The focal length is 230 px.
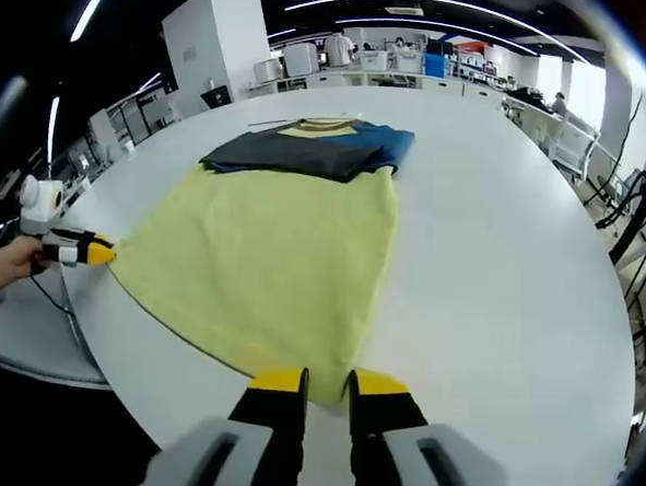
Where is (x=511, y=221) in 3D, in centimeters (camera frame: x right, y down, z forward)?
(19.0, -2.6, 17.6)

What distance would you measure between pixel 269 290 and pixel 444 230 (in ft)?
0.492

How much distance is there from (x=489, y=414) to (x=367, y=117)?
1.687ft

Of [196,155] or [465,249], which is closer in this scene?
[465,249]

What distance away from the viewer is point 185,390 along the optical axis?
107 millimetres

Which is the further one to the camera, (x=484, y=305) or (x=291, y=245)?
(x=291, y=245)

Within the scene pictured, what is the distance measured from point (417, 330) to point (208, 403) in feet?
0.448

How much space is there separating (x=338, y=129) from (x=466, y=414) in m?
0.420

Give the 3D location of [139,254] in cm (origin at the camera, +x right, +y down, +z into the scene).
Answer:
(-22.4, 0.9, 21.5)

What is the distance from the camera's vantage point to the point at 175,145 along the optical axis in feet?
2.064

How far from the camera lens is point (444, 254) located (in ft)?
0.525

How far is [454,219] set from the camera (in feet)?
0.610

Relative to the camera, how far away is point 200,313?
14.9 centimetres

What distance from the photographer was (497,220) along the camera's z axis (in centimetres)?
17.9

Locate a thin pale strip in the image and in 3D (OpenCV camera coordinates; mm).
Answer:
(324,123), at (2, -241, 417)

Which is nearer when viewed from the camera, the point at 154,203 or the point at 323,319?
the point at 323,319

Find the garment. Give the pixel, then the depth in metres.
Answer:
(275, 249), 0.185 metres

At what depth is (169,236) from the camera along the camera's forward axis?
0.226 m

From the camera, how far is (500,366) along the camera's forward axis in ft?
0.305
